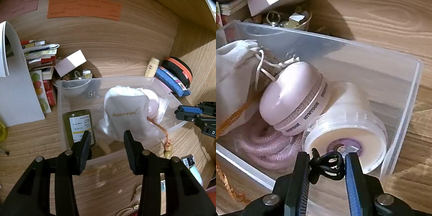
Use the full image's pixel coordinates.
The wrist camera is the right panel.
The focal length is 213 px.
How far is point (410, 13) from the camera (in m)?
0.273
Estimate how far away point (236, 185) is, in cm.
18.7
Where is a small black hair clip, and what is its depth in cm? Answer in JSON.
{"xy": [326, 165], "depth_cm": 11.8}
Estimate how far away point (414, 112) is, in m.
0.237
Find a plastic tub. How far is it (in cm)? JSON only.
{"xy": [346, 140], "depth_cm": 15.7}
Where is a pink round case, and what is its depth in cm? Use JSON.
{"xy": [293, 99], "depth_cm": 15.4}
